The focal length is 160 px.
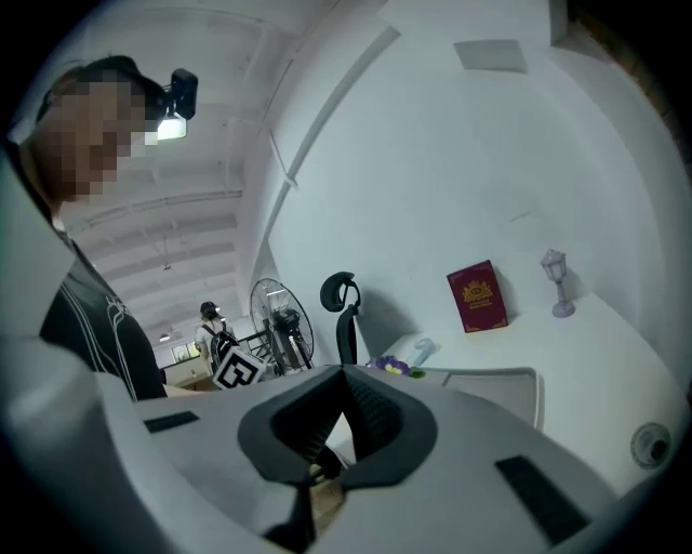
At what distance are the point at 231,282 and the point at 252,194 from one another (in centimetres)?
388.4

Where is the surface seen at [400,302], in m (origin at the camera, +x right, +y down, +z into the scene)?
(0.253, 0.109, 0.746)

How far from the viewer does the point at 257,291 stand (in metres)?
1.235

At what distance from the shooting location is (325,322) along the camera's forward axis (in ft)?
4.285

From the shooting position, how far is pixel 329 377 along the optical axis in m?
0.093

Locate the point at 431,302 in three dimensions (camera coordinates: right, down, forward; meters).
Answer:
(0.352, 0.095, 0.629)

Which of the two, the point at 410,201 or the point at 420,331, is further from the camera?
the point at 420,331

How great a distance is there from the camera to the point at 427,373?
0.366 metres

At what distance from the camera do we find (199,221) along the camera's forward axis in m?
2.553

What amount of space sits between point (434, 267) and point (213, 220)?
4.001 metres

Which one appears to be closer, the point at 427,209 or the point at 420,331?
the point at 427,209

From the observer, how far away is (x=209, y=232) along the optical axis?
110.78 inches

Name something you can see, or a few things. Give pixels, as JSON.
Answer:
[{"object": "tray", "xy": [497, 382]}, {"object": "flower", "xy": [391, 368]}]

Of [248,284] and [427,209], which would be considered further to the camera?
[248,284]

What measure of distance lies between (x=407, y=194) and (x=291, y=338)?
126.0 cm

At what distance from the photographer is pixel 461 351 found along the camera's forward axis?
0.418 m

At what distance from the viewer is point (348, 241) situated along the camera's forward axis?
899 millimetres

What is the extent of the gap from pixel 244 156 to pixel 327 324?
8.371 ft
